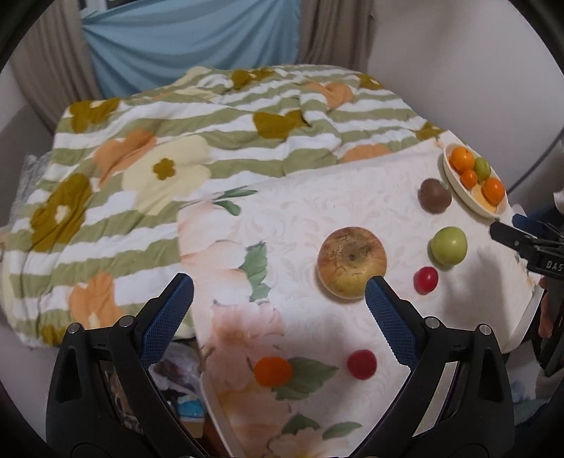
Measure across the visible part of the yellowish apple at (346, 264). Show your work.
Actual size ≈ 6.8 cm
Edge pixels: (325, 287), (375, 235)
Apparent size = sqrt((375 - 325)^2 + (287 - 235)^2) = 72 px
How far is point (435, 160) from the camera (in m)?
0.357
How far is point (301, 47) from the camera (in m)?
1.078
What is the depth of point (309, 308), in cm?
21.6
